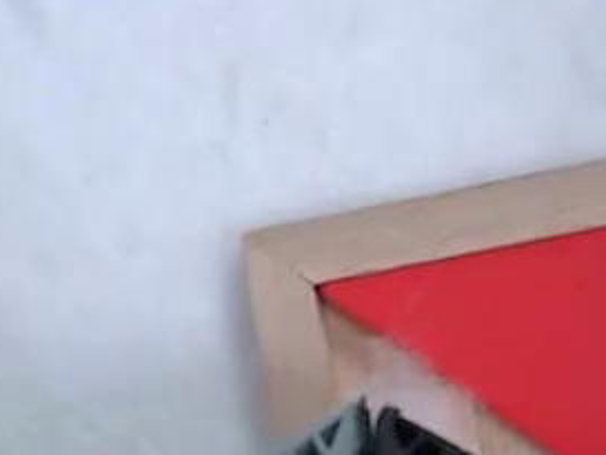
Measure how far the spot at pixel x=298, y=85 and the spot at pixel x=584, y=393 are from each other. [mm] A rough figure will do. Approx. 66 mm
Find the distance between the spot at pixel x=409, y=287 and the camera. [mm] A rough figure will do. Approx. 147 mm
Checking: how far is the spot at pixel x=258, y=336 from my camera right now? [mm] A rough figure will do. Approx. 158 mm
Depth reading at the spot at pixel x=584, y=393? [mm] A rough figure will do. Approx. 141 mm
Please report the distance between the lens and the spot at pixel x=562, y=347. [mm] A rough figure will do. Approx. 142 mm
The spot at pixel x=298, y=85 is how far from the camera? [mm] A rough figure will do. Approx. 163 mm
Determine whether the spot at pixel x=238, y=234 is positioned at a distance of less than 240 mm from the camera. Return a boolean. True
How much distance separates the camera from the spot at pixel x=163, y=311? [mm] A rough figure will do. Approx. 161 mm
